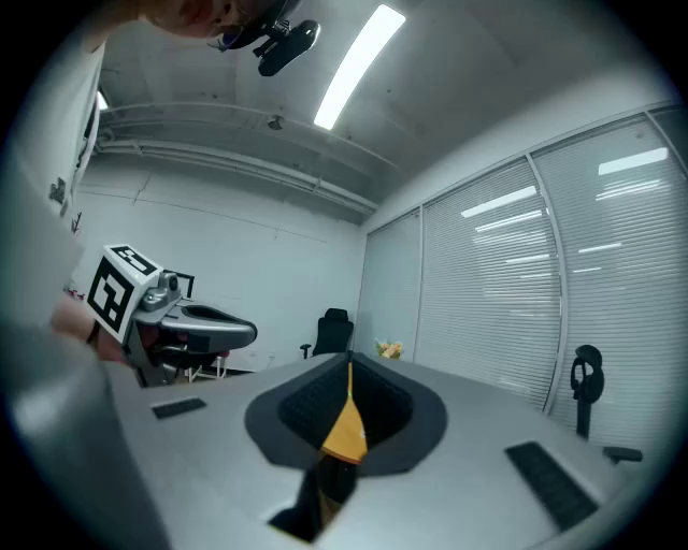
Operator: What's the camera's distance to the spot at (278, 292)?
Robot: 7.4ft
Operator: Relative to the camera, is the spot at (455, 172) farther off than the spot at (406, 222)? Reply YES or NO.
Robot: NO
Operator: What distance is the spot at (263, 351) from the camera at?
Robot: 6.8ft
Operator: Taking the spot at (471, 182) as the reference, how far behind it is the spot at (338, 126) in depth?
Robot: 2.9ft
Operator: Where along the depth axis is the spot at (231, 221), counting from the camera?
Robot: 6.8ft
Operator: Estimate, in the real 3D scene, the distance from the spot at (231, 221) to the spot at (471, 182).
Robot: 9.7ft
